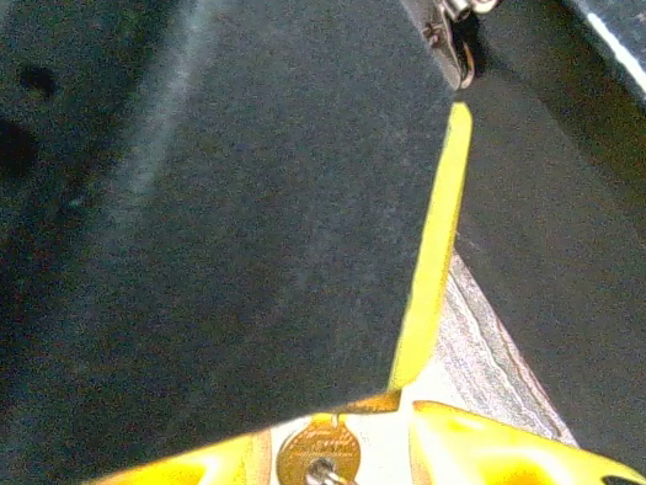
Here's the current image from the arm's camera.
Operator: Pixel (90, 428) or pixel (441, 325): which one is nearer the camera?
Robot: Pixel (90, 428)
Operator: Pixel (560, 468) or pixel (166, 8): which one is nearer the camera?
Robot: Pixel (166, 8)
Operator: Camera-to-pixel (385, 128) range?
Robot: 4.8 centimeters
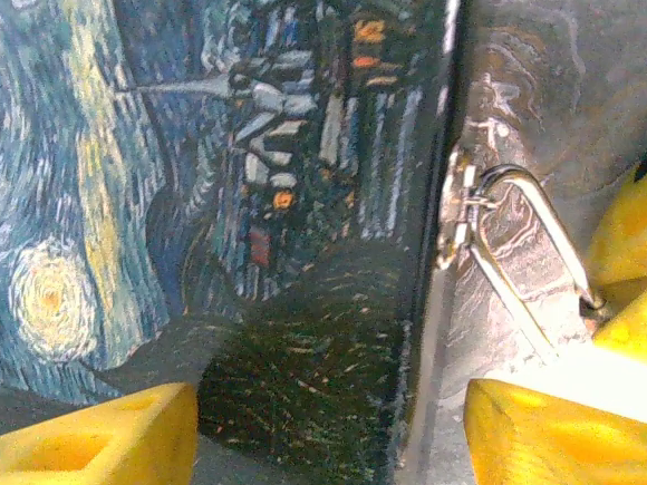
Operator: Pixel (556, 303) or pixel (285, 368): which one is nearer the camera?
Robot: Pixel (285, 368)
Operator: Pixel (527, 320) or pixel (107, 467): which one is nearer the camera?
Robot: Pixel (107, 467)
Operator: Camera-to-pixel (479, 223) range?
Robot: 14.6 centimeters
